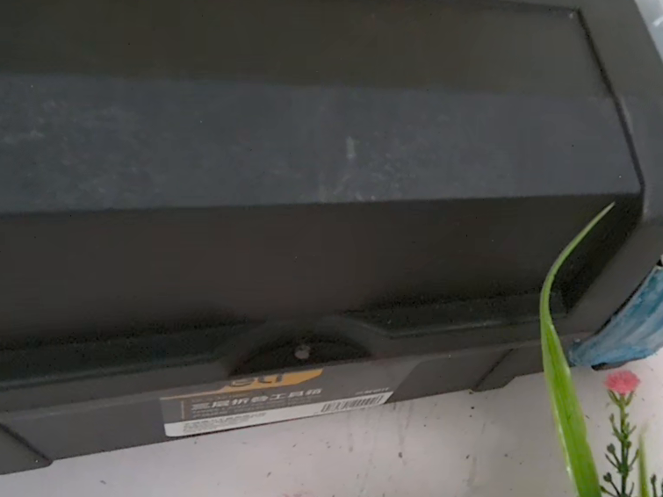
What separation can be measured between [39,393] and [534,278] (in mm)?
129

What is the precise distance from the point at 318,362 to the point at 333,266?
40mm

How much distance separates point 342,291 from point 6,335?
73 mm

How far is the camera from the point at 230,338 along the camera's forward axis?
169mm

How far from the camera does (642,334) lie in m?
0.194

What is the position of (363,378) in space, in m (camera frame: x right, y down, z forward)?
(0.013, 0.044, 0.221)

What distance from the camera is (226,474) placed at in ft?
0.869

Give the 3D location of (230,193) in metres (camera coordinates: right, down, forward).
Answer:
(-0.017, -0.010, 0.125)

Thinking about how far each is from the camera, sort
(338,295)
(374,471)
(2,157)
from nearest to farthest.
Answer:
(2,157) → (338,295) → (374,471)

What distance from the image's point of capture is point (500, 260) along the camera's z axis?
15.6cm

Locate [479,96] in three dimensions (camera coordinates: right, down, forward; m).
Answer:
(0.034, -0.032, 0.131)

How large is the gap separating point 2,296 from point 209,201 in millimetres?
50

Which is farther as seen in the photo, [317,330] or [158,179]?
[317,330]

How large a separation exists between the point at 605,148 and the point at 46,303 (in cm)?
13.0

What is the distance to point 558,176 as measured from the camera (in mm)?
133

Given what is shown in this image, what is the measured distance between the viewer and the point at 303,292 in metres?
0.159

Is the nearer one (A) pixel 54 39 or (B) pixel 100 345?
(A) pixel 54 39

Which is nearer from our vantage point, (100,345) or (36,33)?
(36,33)

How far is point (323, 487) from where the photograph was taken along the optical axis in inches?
10.33

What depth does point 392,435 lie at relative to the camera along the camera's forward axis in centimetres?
27.3

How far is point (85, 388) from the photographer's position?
0.557ft

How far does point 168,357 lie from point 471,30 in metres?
0.107

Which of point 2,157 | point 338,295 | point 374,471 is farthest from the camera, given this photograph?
point 374,471
